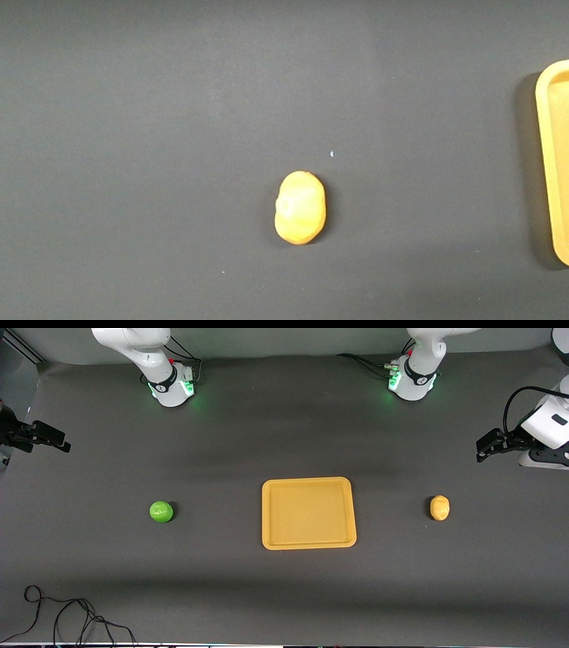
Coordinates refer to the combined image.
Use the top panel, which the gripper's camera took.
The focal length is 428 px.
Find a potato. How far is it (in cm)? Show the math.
Location: (301, 207)
Edges: (301, 171), (301, 244)
Size in the image = 244 − 171 = 73 px
Real size ≈ 9.1 cm
Distance = focal length × real size / size in the image = 428 × 9.1 / 73 = 53.4 cm
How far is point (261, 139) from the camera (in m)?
0.56
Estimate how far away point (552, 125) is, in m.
0.55
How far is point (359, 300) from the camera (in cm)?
58.1
